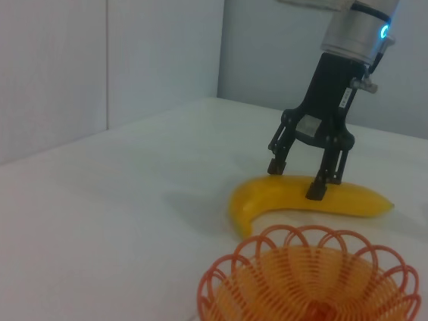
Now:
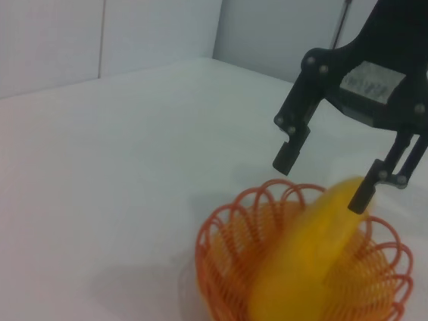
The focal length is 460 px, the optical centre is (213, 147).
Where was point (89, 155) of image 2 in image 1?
[98, 207]
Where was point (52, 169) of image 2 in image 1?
[63, 225]
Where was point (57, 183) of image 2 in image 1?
[68, 238]
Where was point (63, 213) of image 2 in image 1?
[74, 268]
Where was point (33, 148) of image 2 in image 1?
[44, 205]
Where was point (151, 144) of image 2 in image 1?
[158, 190]
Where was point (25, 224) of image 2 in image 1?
[38, 282]
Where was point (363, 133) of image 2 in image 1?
[369, 157]
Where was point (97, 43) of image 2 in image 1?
[101, 96]
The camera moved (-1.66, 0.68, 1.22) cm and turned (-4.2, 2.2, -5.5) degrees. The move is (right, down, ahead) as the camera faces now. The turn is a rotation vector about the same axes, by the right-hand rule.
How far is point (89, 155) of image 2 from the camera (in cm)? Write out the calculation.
Same point in image 1: (98, 207)
Lens distortion: small
With the camera's turn undone = (98, 207) rotated by (4.2, -2.2, 5.5) degrees = (76, 161)
Shift in x = 76 - 89 = -13 px
Pixels from centre = 76 - 213 = -137 px
Depth = (focal length * move right - pixels from centre * move ahead) / shift = (460 * (-1.66) - (-137) * 1.22) / (-13) = (-763.6 - (-167.14)) / (-13) = -596.46 / (-13) = 45.9 cm
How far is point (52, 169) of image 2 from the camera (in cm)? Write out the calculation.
Same point in image 1: (63, 225)
Lens distortion: small
With the camera's turn undone = (63, 225) rotated by (4.2, -2.2, 5.5) degrees = (39, 176)
Shift in x = 39 - 52 = -13 px
Pixels from centre = 39 - 213 = -174 px
Depth = (focal length * move right - pixels from centre * move ahead) / shift = (460 * (-1.66) - (-174) * 1.22) / (-13) = (-763.6 - (-212.28)) / (-13) = -551.32 / (-13) = 42.4 cm
